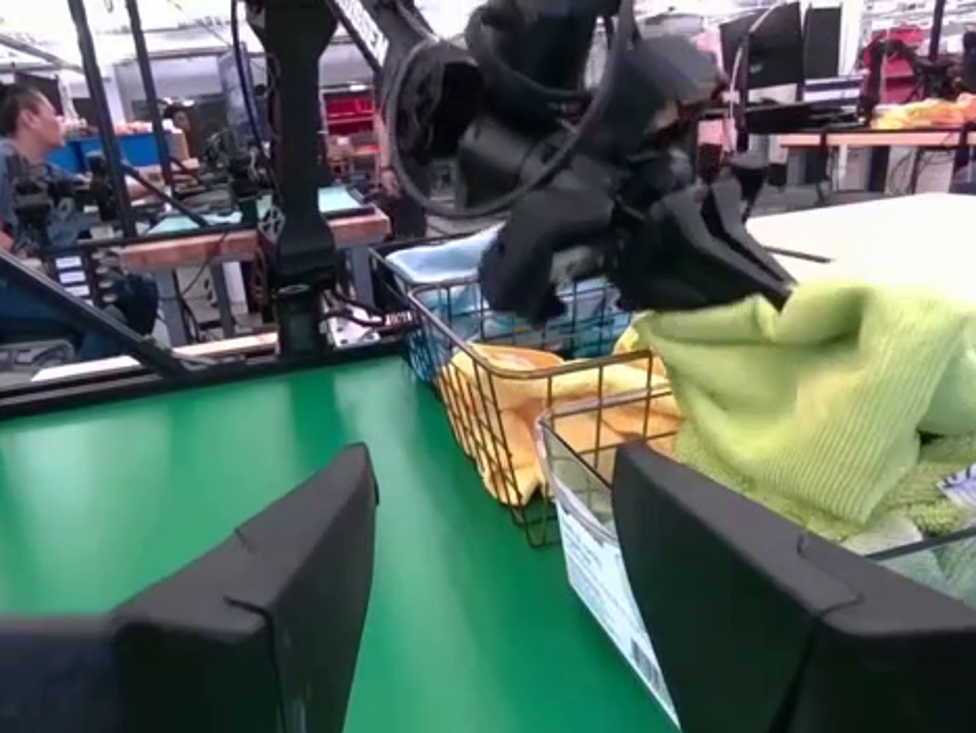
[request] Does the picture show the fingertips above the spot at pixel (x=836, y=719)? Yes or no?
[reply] yes
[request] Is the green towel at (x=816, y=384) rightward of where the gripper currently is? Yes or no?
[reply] yes
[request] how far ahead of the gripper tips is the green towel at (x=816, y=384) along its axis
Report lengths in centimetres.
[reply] about 14.1 centimetres
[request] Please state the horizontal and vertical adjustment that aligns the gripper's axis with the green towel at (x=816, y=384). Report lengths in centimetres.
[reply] right by 13.5 centimetres / down by 3.6 centimetres
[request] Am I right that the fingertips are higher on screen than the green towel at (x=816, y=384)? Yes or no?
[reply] no
